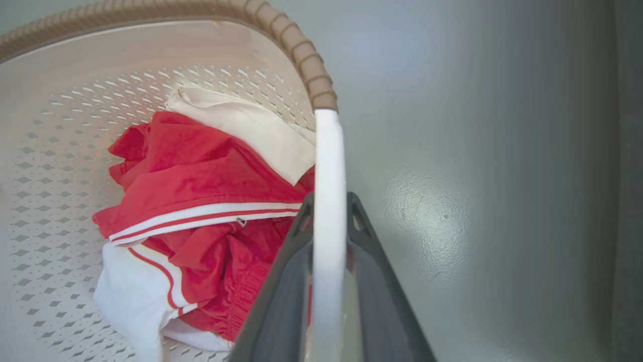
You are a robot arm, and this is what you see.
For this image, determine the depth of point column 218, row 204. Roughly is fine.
19 cm
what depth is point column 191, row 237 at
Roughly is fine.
19 cm
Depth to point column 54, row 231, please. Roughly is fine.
21 cm
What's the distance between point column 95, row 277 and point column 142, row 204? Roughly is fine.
12 cm
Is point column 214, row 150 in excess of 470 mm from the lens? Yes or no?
No
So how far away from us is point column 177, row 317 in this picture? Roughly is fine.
20 cm
